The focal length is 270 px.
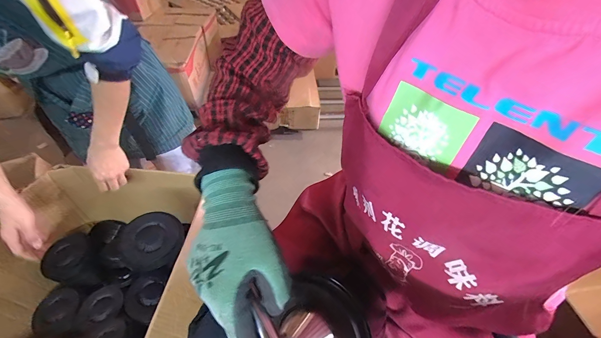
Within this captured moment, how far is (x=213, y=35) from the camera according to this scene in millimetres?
2329

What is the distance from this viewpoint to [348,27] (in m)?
0.244

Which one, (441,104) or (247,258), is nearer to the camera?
(441,104)

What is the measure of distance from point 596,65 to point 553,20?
1.20 inches

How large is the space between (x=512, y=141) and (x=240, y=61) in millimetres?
286

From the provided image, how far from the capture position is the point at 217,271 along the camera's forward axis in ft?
0.740

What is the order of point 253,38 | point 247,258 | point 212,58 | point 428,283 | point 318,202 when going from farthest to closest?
point 212,58 → point 318,202 → point 253,38 → point 428,283 → point 247,258

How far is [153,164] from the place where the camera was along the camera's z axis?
864 millimetres

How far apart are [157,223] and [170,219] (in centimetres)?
2.6

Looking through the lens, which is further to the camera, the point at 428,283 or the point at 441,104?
the point at 428,283

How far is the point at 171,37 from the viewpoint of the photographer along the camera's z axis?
1914 mm

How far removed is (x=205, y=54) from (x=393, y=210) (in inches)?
88.12

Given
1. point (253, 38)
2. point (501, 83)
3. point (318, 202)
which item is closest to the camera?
point (501, 83)

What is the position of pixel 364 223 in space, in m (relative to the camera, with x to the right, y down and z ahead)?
(0.081, 0.068, 0.340)

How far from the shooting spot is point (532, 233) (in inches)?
6.92

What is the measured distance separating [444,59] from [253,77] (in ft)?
0.720

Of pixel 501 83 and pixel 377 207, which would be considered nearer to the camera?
pixel 501 83

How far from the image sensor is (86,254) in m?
0.747

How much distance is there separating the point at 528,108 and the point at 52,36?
76.7 centimetres

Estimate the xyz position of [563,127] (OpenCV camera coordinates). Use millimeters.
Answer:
(147, -23, 152)

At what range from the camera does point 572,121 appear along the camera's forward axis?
14.9cm

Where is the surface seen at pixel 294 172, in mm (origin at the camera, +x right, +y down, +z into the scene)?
(-40, 22, 1688)

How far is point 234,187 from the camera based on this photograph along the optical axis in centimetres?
25.3
